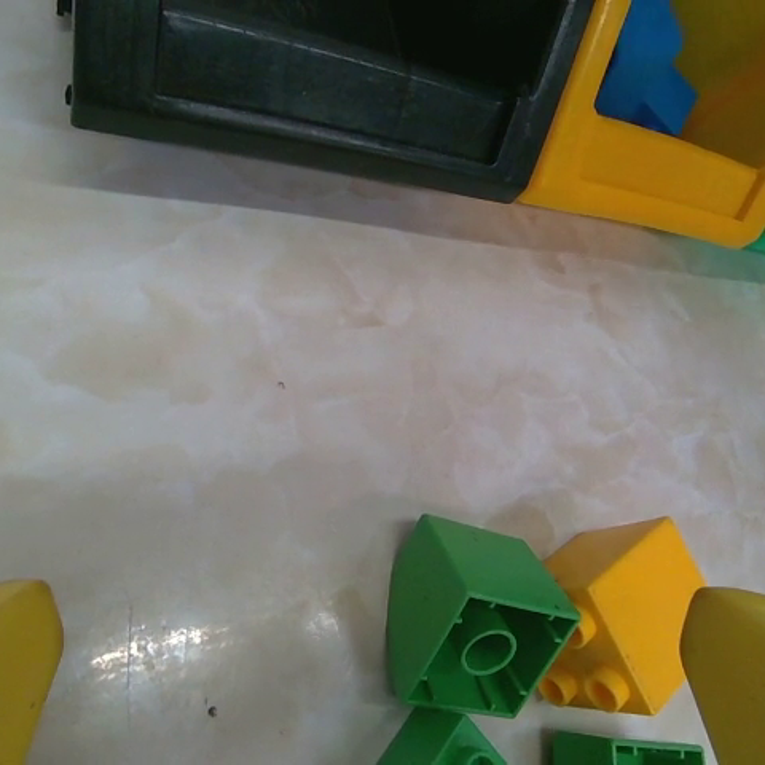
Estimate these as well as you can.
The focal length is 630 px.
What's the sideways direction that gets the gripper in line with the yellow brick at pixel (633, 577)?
right
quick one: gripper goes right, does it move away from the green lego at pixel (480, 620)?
no
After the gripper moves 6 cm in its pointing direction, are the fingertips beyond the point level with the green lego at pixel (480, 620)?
yes
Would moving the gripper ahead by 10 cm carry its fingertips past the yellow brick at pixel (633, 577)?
yes
